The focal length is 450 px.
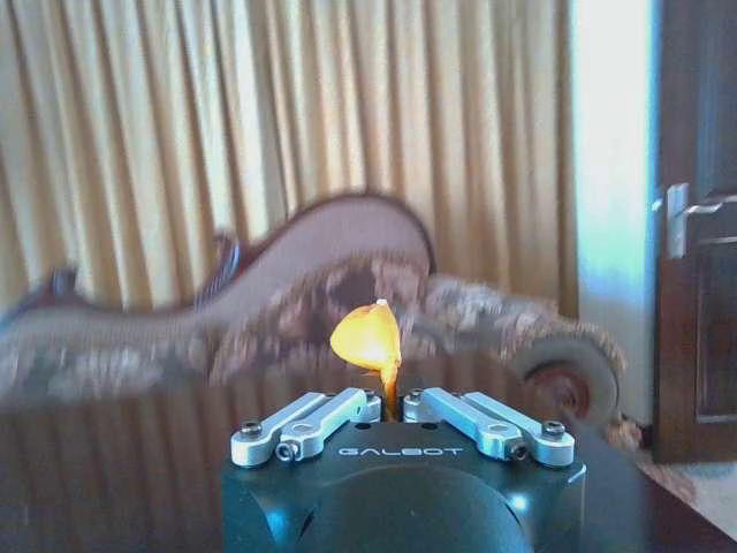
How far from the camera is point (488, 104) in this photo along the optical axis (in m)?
2.247

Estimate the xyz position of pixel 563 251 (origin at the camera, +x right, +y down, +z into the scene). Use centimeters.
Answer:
(106.6, -14.7, 241.0)

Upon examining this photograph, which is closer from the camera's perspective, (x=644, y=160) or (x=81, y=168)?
(x=644, y=160)

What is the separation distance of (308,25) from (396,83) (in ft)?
1.616

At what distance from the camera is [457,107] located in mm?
2250

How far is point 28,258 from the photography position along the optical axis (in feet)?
6.713

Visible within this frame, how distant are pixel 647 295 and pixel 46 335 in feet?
6.816

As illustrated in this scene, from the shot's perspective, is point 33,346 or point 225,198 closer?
point 33,346

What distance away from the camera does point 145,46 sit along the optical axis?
6.530ft

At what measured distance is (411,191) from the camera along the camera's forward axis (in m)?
2.270

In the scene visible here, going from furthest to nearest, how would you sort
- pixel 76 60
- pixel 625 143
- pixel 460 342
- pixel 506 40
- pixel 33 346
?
pixel 506 40, pixel 76 60, pixel 625 143, pixel 33 346, pixel 460 342

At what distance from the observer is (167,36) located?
78.62 inches

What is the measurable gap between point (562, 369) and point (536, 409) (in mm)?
582

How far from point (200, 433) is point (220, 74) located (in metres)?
1.997

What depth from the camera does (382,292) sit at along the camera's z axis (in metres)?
1.443

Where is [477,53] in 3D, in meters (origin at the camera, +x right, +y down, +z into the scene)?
(0.560, -1.123, 2.231)

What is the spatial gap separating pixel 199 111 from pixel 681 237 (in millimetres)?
1987

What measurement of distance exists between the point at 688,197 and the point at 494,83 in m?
1.136

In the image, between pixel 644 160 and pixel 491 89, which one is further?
pixel 491 89

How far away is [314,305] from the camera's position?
144.3 centimetres

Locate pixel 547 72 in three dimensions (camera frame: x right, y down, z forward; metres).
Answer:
(0.933, -1.058, 2.286)

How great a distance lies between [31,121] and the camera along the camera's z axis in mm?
1967

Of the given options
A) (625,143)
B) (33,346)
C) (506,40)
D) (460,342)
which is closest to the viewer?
(460,342)
